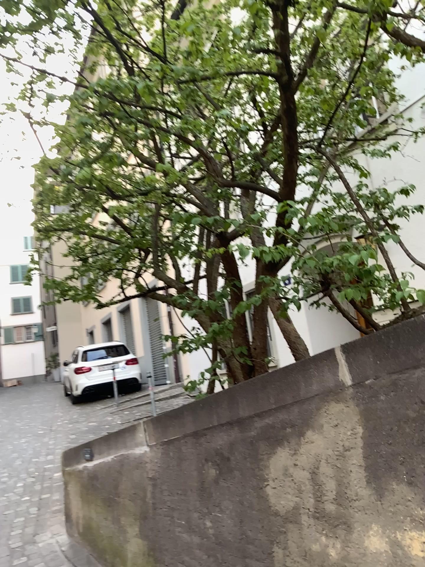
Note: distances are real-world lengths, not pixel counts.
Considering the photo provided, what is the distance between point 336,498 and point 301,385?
1.33ft

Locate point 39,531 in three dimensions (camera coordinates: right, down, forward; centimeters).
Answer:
(-138, 199, 378)

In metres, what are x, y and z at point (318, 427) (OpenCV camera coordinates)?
(0.39, 0.54, 1.75)

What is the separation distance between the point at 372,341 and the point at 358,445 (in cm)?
36

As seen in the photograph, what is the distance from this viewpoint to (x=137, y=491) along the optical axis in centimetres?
279

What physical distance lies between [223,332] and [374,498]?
3.04 ft

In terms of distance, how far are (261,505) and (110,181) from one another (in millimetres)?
1758

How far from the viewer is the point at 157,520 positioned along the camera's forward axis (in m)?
2.61

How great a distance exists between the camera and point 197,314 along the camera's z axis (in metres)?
2.41

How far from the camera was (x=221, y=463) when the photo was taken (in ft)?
7.19

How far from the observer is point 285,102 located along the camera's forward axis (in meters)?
2.04

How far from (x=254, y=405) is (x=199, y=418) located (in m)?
0.43

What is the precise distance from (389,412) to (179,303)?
4.02 ft

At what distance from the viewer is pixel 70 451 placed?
352cm

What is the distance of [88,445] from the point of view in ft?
11.1

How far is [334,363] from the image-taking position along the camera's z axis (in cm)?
170

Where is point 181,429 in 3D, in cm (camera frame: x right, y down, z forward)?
(-17, 77, 246)

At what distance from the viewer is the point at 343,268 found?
164cm
